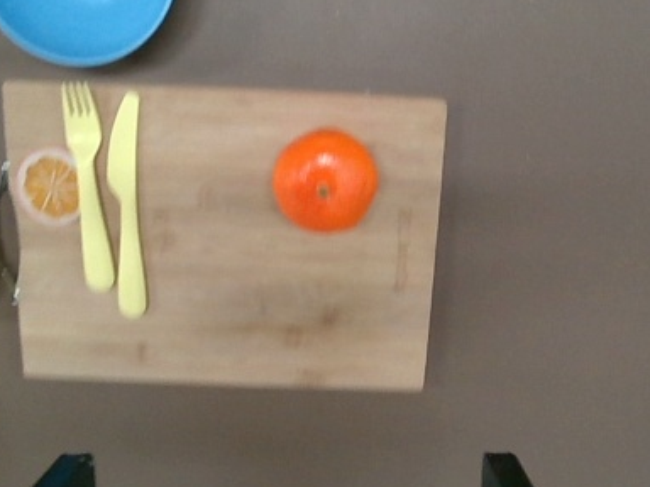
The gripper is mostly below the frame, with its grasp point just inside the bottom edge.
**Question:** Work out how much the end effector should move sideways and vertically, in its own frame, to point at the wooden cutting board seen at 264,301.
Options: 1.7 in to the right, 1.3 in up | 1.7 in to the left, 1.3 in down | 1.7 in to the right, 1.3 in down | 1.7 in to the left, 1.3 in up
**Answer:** 1.7 in to the left, 1.3 in down

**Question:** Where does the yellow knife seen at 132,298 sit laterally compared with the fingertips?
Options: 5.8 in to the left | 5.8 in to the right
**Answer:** 5.8 in to the left

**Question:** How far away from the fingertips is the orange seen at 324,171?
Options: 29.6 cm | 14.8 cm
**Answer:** 29.6 cm

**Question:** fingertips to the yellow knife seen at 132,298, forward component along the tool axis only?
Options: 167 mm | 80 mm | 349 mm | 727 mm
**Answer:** 349 mm

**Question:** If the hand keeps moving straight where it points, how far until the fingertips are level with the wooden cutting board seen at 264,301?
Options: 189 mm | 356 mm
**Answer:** 356 mm

